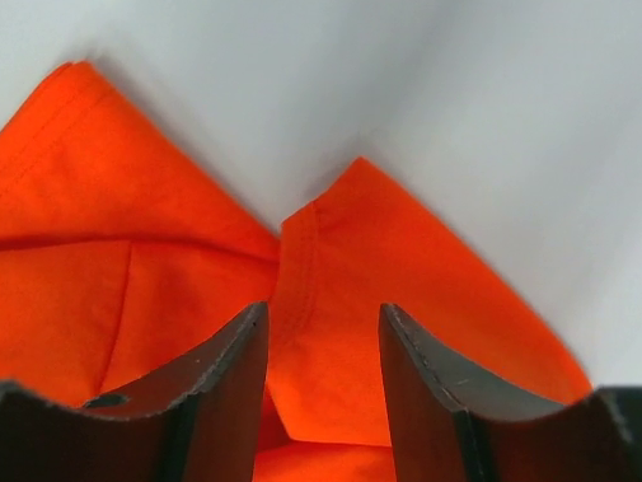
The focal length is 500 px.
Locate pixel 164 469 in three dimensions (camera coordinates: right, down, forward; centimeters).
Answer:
(-2.0, 3.0, 6.4)

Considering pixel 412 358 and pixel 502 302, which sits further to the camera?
pixel 502 302

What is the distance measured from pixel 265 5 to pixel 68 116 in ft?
0.274

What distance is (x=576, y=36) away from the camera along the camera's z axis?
0.193 metres

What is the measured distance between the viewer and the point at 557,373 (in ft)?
0.722

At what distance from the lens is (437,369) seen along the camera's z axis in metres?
0.091

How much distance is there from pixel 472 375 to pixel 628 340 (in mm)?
201

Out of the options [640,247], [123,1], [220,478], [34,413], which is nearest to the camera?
[34,413]

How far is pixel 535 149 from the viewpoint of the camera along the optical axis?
0.207m

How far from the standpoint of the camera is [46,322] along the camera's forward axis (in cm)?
19.2

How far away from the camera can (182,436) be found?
0.068 metres

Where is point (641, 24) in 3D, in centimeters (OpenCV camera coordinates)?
(12.6, -8.5, 19.3)

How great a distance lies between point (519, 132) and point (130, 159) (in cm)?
15.5

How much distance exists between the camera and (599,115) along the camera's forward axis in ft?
0.667

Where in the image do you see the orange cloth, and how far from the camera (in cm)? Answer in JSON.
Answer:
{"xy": [332, 324], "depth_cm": 19.7}

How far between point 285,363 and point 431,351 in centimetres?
10.5

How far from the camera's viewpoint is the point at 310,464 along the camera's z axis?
0.194 meters

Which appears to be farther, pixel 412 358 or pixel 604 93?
pixel 604 93
